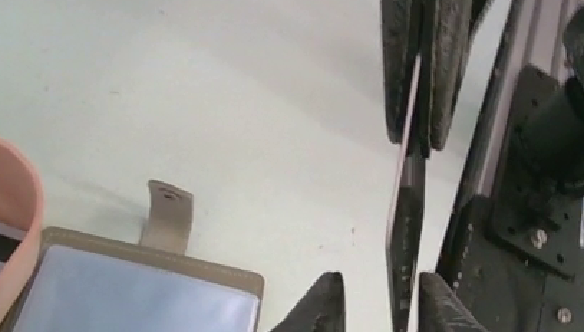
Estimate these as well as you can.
point (557, 105) z distance from camera: 0.41 metres.
depth at point (27, 95): 0.34 metres.
Euclidean distance point (62, 269) to point (383, 318): 0.16 metres.
point (269, 325) depth (from camera): 0.31 metres.
camera range to point (383, 318): 0.33 metres.
camera-to-point (62, 269) distance: 0.28 metres.
